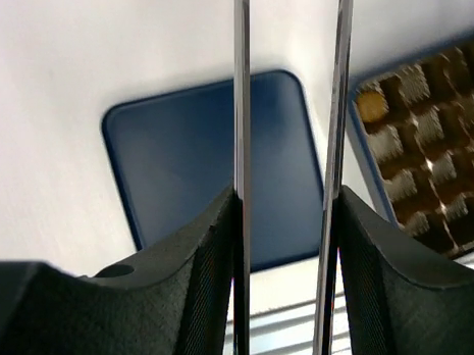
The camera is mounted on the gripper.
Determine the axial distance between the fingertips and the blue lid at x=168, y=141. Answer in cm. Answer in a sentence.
The approach-axis offset between the TCP and the blue lid at x=168, y=141 is 16 centimeters.
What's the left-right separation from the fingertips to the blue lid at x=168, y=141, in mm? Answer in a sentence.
Compared with the fingertips, the blue lid at x=168, y=141 sits off to the side by 112 millimeters to the left.
